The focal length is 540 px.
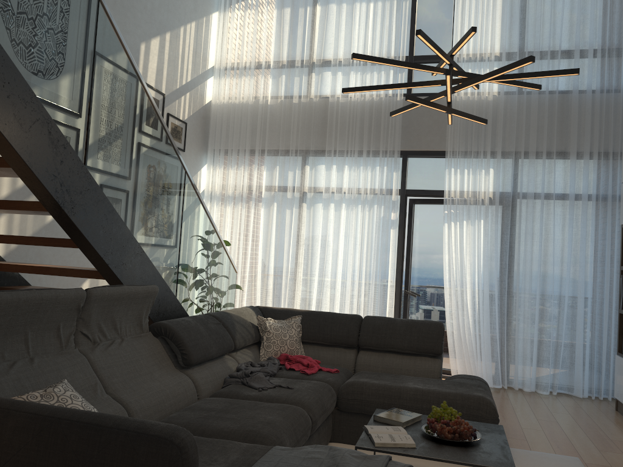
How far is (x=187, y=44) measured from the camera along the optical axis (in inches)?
237

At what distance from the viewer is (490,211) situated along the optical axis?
225 inches

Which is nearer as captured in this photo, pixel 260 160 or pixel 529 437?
pixel 529 437

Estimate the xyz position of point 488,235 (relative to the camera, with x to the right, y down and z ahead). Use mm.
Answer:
(1877, 23, 5711)

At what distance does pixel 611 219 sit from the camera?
5371 millimetres

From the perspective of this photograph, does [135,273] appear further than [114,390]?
Yes

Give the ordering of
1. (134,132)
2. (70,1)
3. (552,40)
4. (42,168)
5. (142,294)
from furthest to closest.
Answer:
(552,40) → (134,132) → (142,294) → (70,1) → (42,168)

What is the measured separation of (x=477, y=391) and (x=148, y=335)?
209 centimetres

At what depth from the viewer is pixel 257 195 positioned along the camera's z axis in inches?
247

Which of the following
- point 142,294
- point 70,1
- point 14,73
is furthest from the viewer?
point 142,294

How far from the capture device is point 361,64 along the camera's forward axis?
6072mm

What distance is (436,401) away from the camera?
335 cm

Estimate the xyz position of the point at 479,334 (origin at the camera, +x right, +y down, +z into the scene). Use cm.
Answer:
(171, 103, 551)

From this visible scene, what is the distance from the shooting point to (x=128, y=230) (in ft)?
10.1

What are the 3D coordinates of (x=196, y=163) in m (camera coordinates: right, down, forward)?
(-1.36, -0.83, 6.37)

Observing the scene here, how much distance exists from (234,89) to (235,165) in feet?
3.03

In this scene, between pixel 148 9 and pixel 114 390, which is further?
pixel 148 9

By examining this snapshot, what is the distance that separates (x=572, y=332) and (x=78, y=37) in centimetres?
507

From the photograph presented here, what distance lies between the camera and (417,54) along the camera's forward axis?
623cm

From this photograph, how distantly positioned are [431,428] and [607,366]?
3.56 meters

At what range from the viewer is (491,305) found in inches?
218

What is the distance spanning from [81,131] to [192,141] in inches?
141

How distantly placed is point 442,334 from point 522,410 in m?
1.27
